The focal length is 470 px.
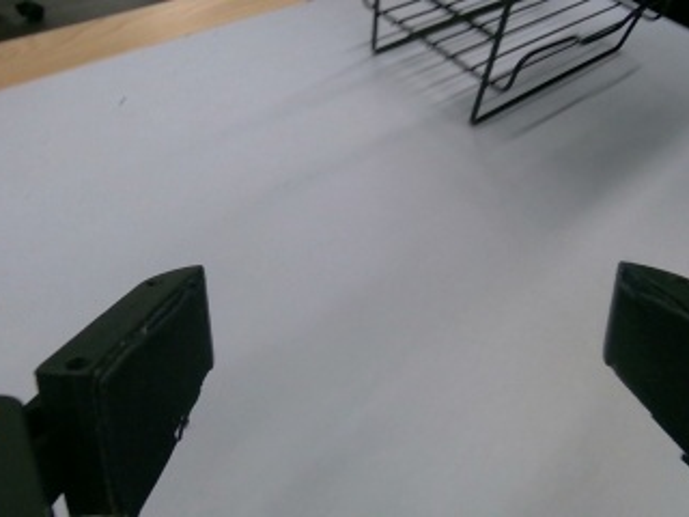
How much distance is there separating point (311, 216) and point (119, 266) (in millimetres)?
101

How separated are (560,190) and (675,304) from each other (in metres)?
0.234

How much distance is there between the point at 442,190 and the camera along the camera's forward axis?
0.282 m

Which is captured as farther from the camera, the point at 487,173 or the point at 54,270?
the point at 487,173

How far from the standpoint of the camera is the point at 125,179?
0.890 ft

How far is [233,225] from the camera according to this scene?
10.08 inches

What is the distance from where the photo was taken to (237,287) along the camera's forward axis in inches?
9.17

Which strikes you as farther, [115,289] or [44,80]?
[44,80]

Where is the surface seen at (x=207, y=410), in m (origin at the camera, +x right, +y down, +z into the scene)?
(-0.057, 0.063, 0.197)

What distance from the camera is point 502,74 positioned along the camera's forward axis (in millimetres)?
362

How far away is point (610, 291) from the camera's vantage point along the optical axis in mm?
244

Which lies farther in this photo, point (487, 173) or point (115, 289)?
point (487, 173)

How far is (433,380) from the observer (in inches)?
8.24

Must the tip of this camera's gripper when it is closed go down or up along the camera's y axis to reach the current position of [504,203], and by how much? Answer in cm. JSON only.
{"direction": "up", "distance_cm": 4.1}

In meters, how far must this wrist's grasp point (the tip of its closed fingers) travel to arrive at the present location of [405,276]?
0.131

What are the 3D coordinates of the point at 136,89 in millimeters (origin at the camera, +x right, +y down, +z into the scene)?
(-141, -115, 321)

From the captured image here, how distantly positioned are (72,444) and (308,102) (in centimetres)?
29.3

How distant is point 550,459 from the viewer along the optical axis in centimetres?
19.1

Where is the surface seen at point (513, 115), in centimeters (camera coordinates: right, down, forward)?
(12.2, -10.3, 33.1)

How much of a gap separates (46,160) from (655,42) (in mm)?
495

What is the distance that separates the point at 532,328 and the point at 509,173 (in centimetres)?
11.2

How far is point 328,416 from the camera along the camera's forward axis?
19.8 centimetres

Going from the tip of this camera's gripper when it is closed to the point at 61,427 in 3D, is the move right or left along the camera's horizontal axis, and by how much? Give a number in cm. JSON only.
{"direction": "left", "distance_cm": 5.1}

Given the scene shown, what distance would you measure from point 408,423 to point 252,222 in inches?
5.21

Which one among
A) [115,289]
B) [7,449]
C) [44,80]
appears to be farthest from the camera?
[44,80]

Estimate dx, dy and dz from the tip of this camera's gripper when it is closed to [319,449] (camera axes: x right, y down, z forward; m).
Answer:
(-0.023, 0.070, 0.077)

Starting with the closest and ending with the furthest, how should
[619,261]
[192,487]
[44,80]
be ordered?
1. [192,487]
2. [619,261]
3. [44,80]
